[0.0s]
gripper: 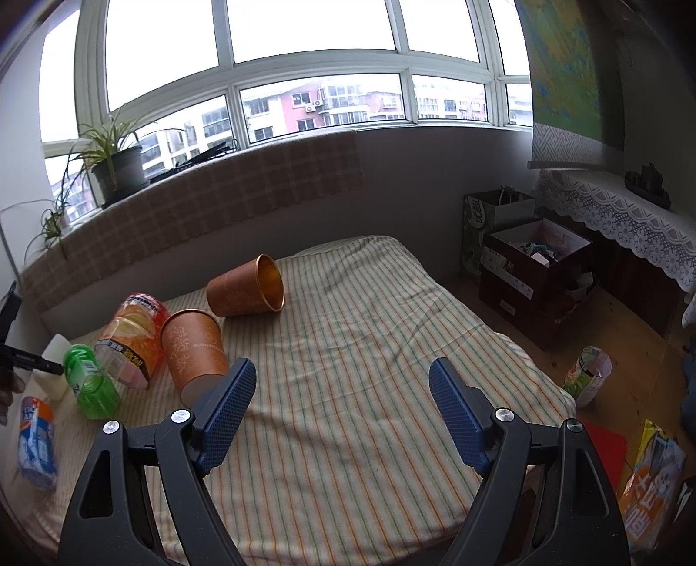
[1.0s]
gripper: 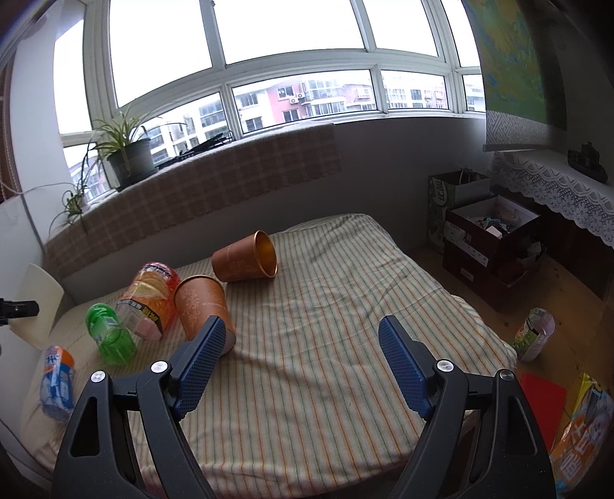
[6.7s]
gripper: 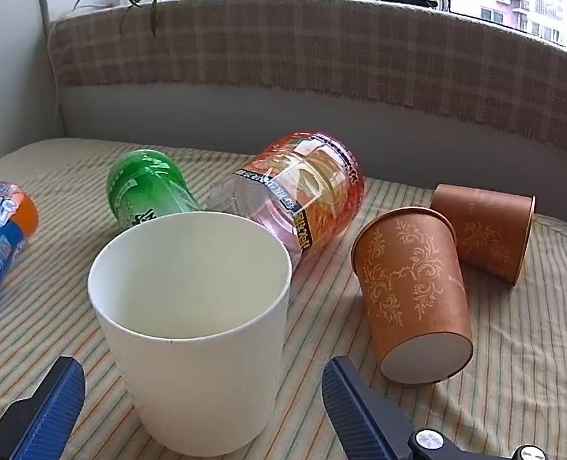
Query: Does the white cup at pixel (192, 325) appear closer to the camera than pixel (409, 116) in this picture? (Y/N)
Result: Y
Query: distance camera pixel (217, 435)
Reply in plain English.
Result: Roughly 15 cm from the viewpoint.
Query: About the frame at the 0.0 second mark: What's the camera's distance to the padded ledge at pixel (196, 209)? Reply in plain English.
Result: 44 cm or so.
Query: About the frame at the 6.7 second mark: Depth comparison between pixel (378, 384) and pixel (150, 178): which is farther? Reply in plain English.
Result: Pixel (150, 178) is further away.
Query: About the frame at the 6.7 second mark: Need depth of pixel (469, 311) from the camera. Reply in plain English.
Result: 25 cm.
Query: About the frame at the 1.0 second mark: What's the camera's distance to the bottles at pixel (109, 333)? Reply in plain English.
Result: Close to 22 cm.
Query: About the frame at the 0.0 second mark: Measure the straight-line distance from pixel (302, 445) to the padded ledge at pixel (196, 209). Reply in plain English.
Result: Roughly 45 cm.
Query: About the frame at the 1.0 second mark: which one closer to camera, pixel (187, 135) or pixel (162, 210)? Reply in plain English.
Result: Pixel (162, 210), it seems.
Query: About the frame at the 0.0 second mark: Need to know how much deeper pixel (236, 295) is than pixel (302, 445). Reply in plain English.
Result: About 11 cm further away.
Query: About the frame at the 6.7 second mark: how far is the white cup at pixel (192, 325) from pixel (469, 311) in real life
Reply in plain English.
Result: My estimate is 19 cm.
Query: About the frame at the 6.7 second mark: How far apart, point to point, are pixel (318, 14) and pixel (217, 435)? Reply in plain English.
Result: Straight line: 47 cm.
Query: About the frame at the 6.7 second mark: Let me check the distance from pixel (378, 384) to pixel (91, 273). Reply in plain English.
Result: Close to 16 cm.
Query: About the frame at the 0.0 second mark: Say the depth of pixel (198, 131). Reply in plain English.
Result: 94 cm, roughly.
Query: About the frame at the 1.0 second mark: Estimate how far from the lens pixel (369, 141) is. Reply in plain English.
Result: Approximately 53 cm.
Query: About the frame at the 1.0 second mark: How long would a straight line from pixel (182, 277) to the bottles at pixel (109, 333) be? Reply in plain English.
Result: Around 20 cm.
